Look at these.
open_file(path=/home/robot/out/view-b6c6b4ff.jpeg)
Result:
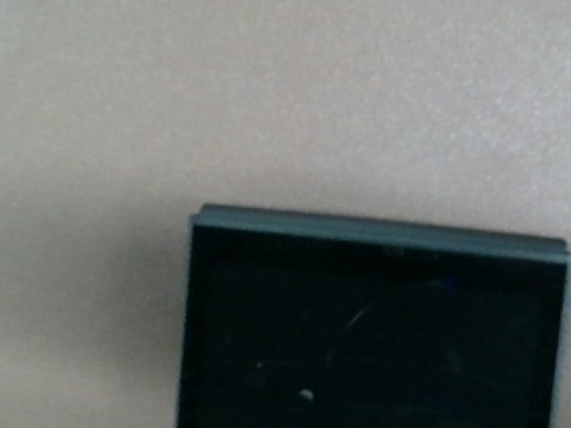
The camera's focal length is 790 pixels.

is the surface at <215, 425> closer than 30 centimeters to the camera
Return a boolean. True
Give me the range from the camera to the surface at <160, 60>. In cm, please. 17.0
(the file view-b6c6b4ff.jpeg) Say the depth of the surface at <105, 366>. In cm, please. 17.4
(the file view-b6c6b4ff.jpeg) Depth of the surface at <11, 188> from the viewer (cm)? 17.8
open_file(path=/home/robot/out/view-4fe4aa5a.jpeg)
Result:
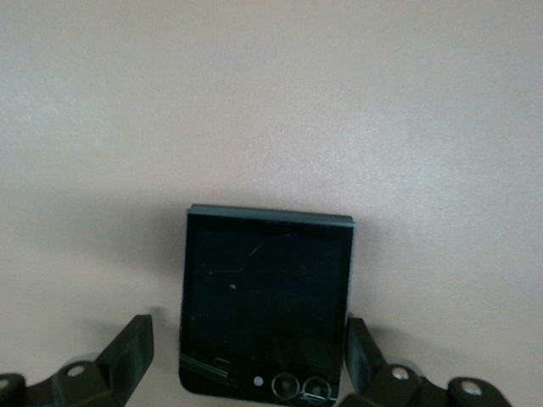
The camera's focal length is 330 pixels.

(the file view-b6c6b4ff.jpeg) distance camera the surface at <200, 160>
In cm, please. 16.8
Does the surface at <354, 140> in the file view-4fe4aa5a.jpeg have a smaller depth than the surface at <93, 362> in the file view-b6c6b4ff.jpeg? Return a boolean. True
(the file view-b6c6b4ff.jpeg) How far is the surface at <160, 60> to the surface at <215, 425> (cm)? 7.6
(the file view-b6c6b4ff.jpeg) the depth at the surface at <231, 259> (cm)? 14.8
